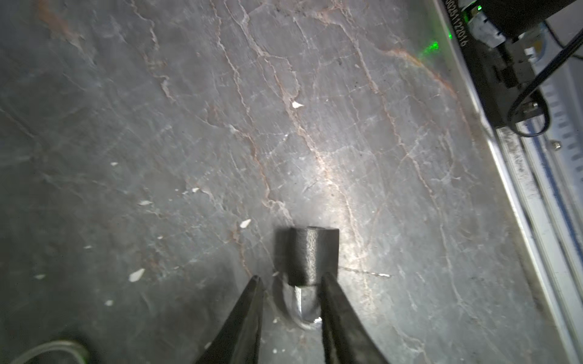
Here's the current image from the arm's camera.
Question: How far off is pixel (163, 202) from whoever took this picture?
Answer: 10.9 cm

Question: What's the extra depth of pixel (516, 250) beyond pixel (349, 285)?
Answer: 4.5 cm

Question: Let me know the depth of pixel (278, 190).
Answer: 12.6 cm

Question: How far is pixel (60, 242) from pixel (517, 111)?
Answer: 33.6 cm

